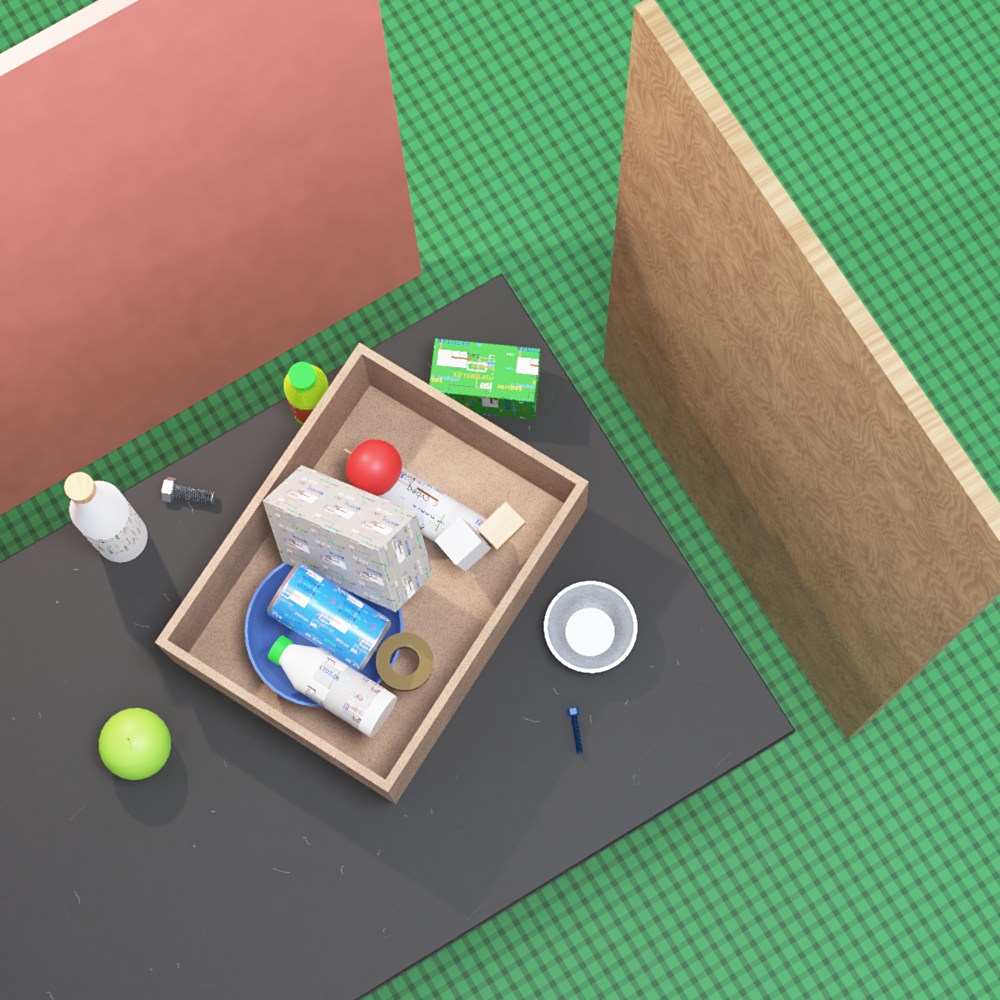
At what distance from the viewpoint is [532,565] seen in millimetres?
2308

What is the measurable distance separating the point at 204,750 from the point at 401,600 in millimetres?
304

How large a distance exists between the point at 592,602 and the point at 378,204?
2.450 feet

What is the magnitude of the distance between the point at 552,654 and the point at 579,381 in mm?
836

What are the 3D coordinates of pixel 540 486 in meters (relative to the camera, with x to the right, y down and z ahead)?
(0.046, -0.015, 2.440)

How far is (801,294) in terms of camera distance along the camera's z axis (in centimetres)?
208.1

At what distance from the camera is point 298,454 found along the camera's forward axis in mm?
2365

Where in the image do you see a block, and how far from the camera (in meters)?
(501,526), 2.364 meters

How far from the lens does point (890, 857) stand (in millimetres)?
2983

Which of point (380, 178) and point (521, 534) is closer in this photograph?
point (521, 534)

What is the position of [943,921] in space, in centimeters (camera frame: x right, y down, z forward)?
(61.5, 58.5, 296.1)

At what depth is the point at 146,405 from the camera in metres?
3.064

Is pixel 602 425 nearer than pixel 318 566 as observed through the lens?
No

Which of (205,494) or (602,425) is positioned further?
(602,425)

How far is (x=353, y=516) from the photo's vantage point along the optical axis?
7.427ft

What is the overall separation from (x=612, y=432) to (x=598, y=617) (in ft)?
2.526

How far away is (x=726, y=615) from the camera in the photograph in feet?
10.080

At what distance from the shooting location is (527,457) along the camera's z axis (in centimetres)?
235.2
